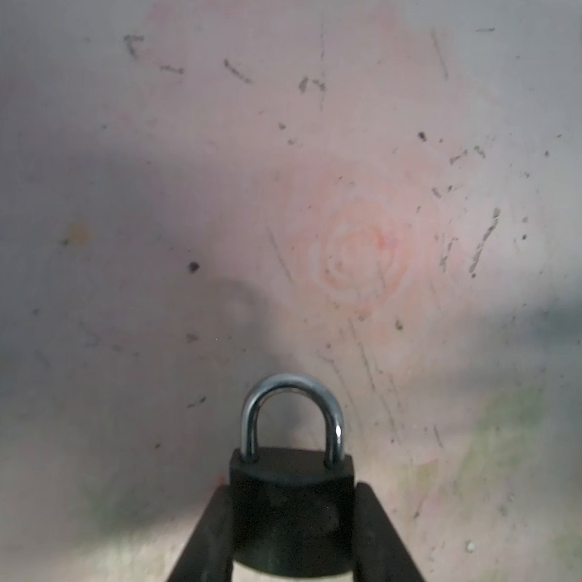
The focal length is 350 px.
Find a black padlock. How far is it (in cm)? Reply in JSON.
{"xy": [291, 486], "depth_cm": 8.5}
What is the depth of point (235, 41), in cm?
11.3
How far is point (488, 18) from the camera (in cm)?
14.0
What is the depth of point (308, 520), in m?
0.085
